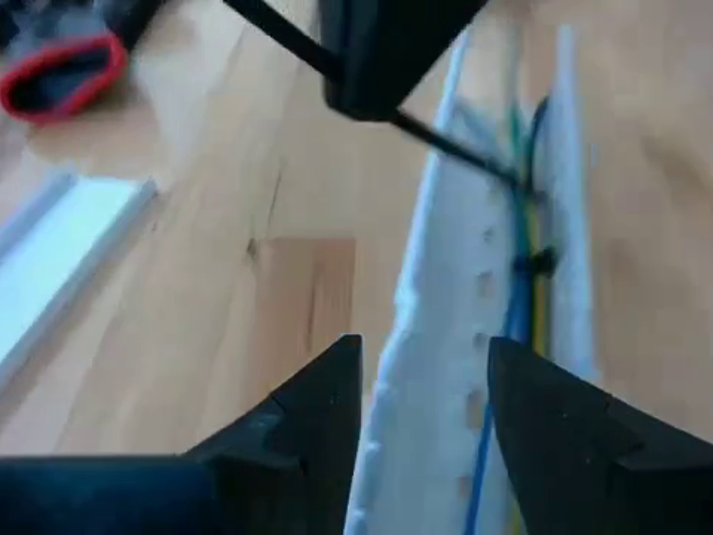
* **the spot at (342, 360) camera depth (inches):** 4
* **nearer the camera, the spot at (501, 78) or the spot at (94, 187):** spot at (94, 187)
* **farthest of the spot at (419, 152) and the spot at (150, 361):** spot at (419, 152)
* **the spot at (235, 122) z-depth (inches):** 11
* **depth of the spot at (326, 470) (inches):** 3
* **the spot at (94, 187)–the spot at (235, 122) distance (inches):** 3
* **spatial distance the spot at (419, 152) to the spot at (326, 470) (inches):** 8
